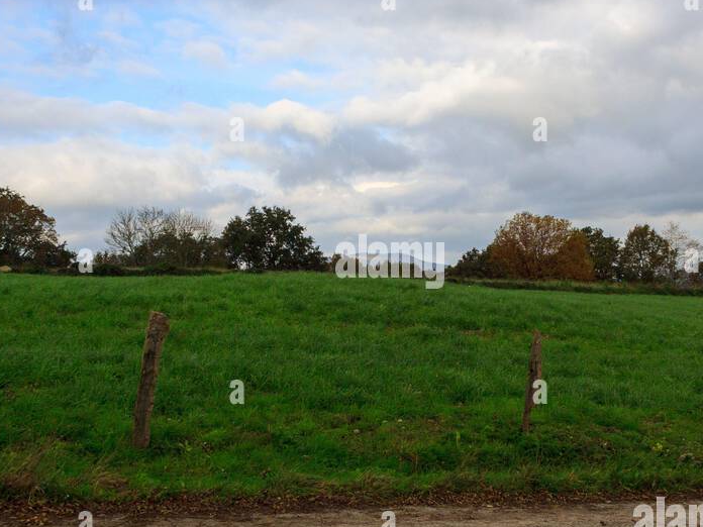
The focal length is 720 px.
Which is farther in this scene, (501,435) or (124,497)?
(501,435)

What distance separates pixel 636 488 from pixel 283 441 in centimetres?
575

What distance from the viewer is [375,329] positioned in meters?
21.6

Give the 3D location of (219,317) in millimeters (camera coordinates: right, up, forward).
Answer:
(-3942, -1665, 21965)

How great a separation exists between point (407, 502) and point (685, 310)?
36622mm

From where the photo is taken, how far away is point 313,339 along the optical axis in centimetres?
1946

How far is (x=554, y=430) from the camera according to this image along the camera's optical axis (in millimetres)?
13027

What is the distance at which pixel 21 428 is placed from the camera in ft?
38.8

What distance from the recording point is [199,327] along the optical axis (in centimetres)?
2010

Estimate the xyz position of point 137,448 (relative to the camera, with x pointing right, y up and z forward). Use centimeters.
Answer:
(-333, -291, 1134)

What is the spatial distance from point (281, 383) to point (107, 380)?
3422mm

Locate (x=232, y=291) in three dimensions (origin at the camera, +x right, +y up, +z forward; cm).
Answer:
(-436, -108, 2704)

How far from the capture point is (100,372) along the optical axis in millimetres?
14927

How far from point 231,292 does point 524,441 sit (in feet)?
53.5

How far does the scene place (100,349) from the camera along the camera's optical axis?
16.9m

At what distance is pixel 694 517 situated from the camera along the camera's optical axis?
9.32 metres

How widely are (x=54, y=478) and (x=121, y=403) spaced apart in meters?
3.63

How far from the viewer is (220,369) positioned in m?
15.6

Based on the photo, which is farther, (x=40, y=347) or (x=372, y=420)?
(x=40, y=347)

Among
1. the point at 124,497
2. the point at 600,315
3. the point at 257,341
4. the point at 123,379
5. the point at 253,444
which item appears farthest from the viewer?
the point at 600,315

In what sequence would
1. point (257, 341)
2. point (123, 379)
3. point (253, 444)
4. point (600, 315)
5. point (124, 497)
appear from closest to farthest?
point (124, 497), point (253, 444), point (123, 379), point (257, 341), point (600, 315)

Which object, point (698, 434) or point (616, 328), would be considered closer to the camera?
point (698, 434)

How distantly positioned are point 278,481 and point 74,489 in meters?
2.66
